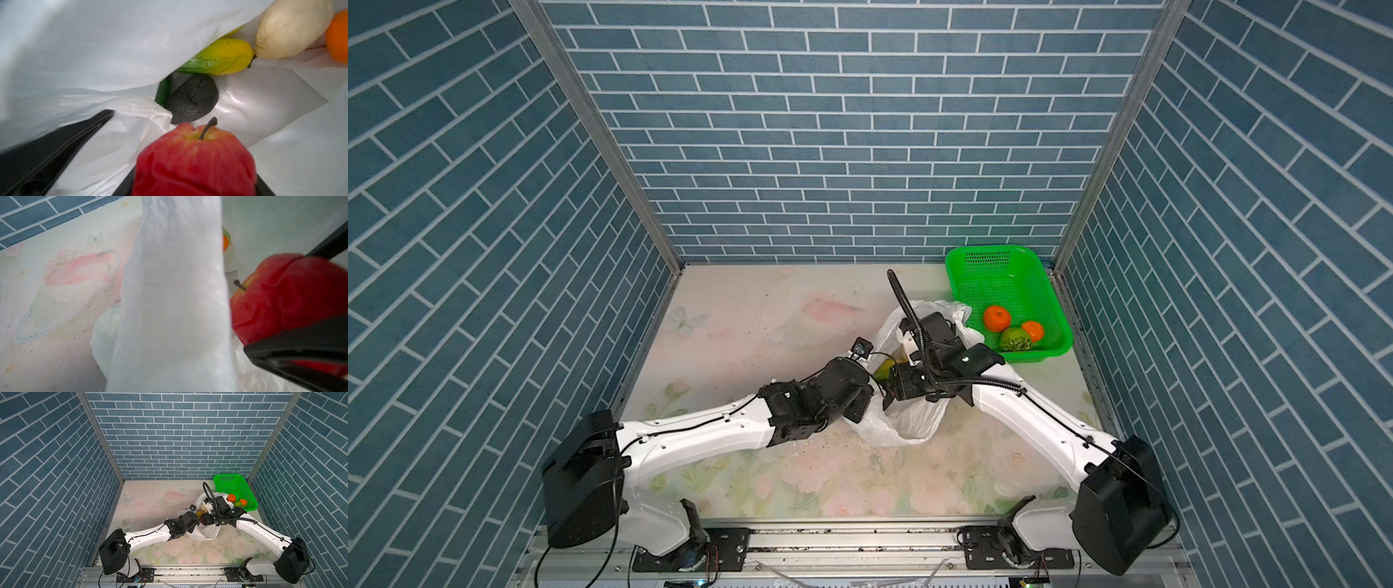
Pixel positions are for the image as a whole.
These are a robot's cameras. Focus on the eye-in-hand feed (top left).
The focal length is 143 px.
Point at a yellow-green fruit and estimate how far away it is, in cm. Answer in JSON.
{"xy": [222, 58], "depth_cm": 18.4}
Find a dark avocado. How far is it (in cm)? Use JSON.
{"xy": [194, 102], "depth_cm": 19.2}
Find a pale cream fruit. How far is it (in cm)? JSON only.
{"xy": [292, 22], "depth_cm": 14.0}
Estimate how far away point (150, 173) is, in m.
0.07
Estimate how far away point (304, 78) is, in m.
0.20
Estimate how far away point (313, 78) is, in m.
0.19
